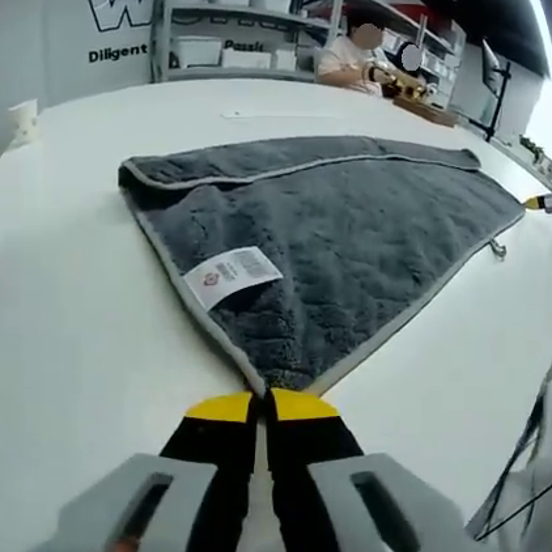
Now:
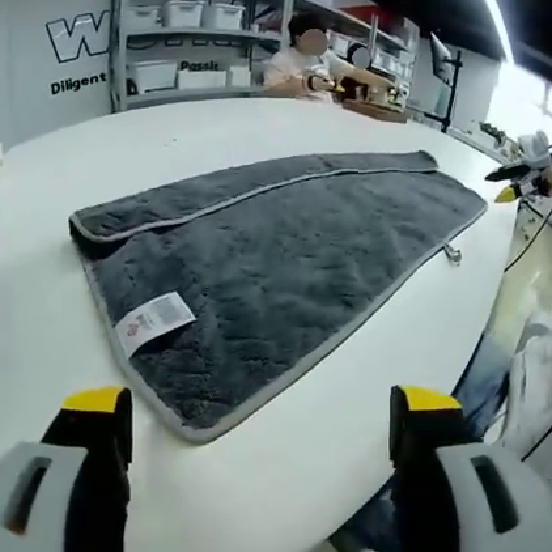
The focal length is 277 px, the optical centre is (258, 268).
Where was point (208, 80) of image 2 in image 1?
[252, 61]
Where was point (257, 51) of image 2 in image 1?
[303, 37]
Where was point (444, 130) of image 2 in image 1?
[487, 139]
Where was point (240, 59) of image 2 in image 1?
[286, 43]
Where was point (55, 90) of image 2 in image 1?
[93, 59]
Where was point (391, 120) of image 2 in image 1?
[440, 123]
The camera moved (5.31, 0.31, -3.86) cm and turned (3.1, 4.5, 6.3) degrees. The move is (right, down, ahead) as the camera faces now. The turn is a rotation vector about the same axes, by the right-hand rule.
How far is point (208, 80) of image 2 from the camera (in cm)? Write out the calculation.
Same point in image 1: (252, 61)
Lens distortion: too large to triangulate
Depth by eye ~ 210.0 cm
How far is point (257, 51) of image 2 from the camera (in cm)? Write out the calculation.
Same point in image 1: (303, 37)
Lens distortion: too large to triangulate
Depth by eye ~ 243.4 cm
